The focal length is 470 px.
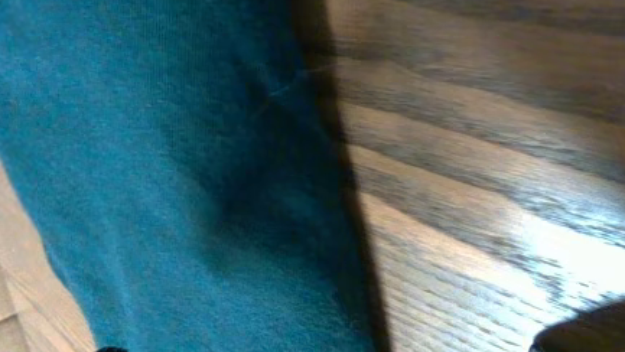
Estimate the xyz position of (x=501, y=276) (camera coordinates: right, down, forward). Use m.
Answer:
(0.037, 0.020, 0.091)

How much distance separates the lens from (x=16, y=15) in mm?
111

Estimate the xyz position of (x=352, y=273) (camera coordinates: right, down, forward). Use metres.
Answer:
(0.010, 0.023, 0.110)

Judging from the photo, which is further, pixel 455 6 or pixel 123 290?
pixel 123 290

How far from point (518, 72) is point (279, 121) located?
0.048m

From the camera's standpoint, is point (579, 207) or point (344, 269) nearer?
point (579, 207)

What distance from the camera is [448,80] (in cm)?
8.8

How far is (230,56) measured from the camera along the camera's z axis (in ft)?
0.315

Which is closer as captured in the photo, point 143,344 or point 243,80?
point 243,80

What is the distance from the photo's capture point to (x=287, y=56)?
0.332 ft

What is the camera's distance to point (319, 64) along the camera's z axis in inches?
4.25

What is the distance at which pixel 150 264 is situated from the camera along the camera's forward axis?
12.7cm

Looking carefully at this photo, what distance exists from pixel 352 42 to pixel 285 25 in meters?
0.015

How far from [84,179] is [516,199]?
4.32 inches

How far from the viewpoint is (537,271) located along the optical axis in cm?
8.6

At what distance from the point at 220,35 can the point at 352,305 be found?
0.065 m

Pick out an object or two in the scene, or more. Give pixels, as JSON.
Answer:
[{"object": "teal garment", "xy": [155, 191]}]

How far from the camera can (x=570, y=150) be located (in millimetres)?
77
